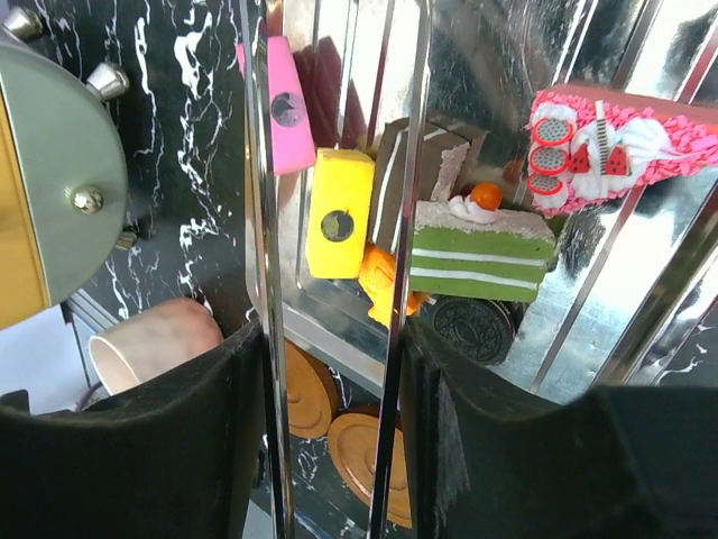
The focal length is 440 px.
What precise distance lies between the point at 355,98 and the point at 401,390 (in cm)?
16.3

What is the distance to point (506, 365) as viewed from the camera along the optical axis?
9.80 inches

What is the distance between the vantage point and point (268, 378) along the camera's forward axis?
0.124 meters

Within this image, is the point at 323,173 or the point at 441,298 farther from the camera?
the point at 441,298

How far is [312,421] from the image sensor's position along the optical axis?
14.65 inches

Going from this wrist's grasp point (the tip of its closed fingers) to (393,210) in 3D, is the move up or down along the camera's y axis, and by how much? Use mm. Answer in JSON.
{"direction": "up", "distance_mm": 48}

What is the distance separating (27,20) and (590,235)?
464mm

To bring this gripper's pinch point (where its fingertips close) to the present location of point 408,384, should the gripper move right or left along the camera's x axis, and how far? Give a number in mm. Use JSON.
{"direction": "right", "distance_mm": 21}

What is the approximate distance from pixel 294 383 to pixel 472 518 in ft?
1.018

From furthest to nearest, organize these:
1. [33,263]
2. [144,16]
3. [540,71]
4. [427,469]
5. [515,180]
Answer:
[33,263] > [144,16] > [515,180] > [540,71] > [427,469]

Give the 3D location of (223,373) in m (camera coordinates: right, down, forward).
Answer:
(-0.028, 0.021, 0.091)

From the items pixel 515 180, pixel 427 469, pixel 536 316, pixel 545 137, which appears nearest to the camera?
pixel 427 469

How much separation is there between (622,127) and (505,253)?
0.064 m

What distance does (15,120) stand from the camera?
278 mm

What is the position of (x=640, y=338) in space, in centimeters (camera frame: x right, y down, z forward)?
(12.8, 3.0, 20.0)

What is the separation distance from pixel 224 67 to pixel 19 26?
22.7 cm

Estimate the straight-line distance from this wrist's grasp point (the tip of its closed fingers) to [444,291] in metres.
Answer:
0.068

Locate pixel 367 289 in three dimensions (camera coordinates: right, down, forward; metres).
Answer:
(0.005, 0.009, 0.266)

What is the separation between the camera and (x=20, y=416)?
0.126ft

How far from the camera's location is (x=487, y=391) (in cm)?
8.1

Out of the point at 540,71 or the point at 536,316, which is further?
the point at 536,316

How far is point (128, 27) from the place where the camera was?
323mm

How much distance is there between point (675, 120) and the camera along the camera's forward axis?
0.137 meters

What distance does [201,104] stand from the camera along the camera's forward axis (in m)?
0.310

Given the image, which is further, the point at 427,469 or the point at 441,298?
the point at 441,298

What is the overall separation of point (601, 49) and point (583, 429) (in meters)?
0.178

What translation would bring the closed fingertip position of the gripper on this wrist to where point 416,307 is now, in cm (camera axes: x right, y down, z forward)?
(4.1, 0.3, 10.9)
